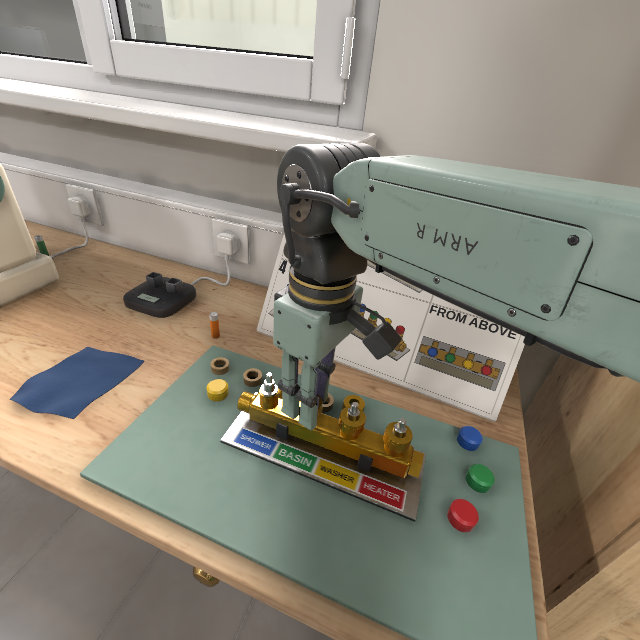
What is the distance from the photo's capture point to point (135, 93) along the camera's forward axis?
789mm

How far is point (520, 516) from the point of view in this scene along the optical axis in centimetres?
41.3

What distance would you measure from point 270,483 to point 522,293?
359 mm

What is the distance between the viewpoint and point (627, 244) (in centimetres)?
13.0

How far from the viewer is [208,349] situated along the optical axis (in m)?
0.602

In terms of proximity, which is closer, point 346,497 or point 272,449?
point 346,497

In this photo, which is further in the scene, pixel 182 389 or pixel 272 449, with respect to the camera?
pixel 182 389

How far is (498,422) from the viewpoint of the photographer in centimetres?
53.6

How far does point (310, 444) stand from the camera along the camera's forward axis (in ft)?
1.515

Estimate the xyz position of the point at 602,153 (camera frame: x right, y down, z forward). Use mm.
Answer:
(438, -258, 557)

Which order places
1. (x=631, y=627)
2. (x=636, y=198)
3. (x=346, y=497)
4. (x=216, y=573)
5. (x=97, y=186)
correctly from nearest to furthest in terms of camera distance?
1. (x=636, y=198)
2. (x=216, y=573)
3. (x=346, y=497)
4. (x=631, y=627)
5. (x=97, y=186)

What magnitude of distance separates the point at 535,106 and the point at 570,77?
0.051 m

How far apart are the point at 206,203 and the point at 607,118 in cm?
71.5

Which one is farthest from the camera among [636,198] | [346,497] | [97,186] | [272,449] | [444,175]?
[97,186]

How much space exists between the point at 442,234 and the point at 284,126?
1.788 ft

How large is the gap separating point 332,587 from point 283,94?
74.6 centimetres

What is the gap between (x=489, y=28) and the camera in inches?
20.85

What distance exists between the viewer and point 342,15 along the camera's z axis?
57.0cm

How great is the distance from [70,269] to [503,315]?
2.933 feet

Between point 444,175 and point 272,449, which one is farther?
point 272,449

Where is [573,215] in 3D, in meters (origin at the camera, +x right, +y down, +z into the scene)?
(0.099, -0.041, 0.141)

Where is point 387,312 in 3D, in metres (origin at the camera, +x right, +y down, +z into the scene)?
(0.109, -0.012, 0.582)

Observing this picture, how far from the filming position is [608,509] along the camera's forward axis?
0.458 m
